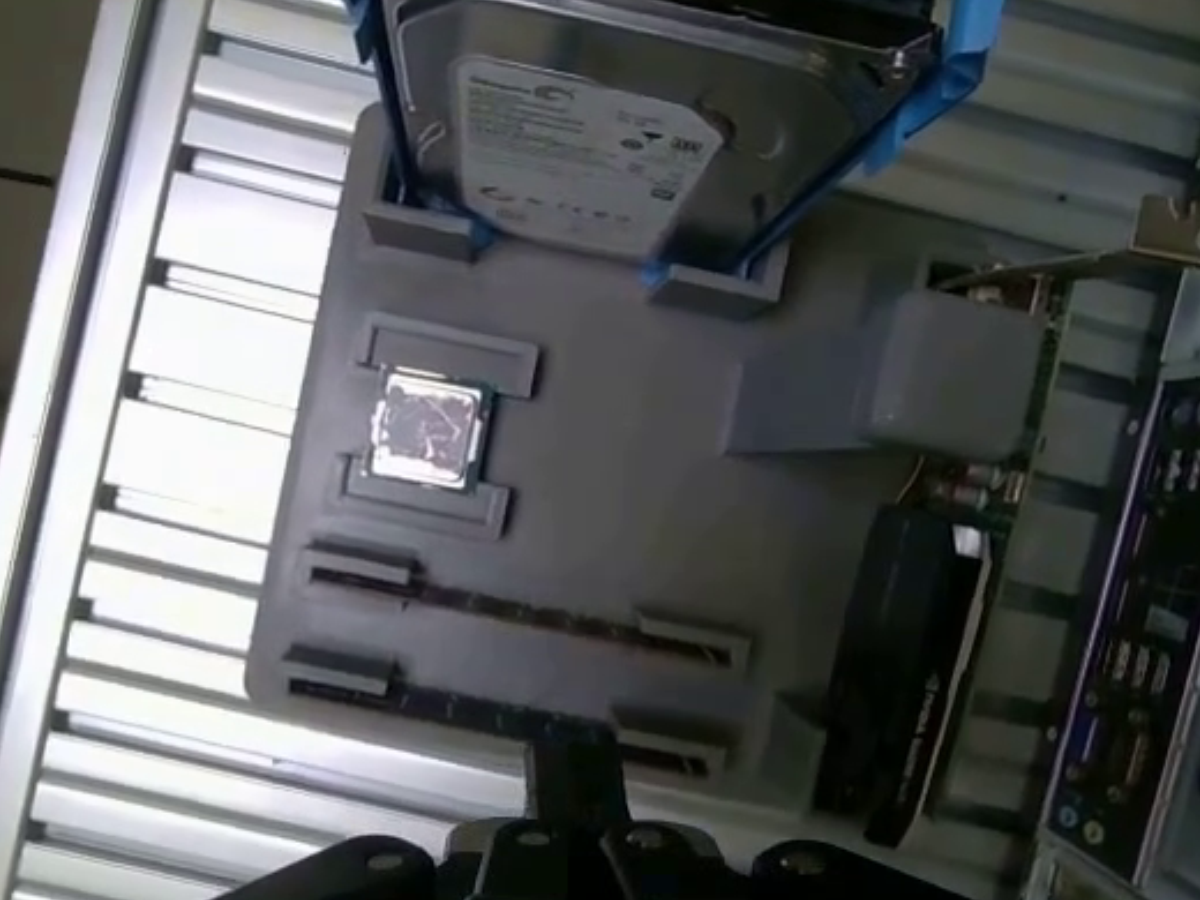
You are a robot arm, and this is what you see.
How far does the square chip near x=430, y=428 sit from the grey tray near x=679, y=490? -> 8.6 centimeters
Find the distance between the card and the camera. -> 23.9 centimeters
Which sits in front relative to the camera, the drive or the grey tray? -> the drive
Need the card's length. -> 8.7 centimeters
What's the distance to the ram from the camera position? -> 30.7 centimeters
